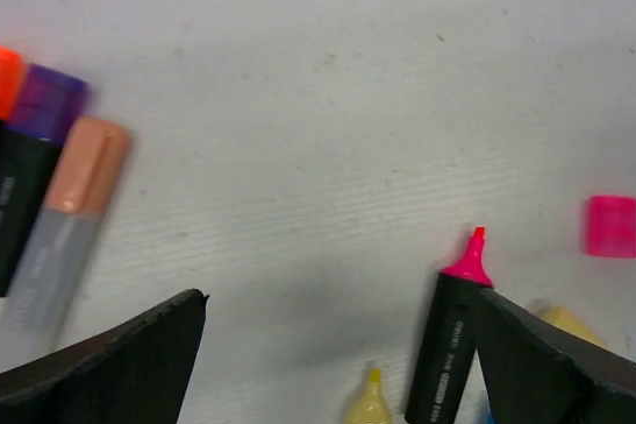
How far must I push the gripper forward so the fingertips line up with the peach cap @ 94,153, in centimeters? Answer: Approximately 7.7 centimeters.
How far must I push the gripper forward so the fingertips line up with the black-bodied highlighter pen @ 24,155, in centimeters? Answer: Approximately 7.6 centimeters.
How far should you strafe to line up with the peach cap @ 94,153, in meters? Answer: Left 0.113 meters.
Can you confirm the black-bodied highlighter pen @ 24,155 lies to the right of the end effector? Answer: No.
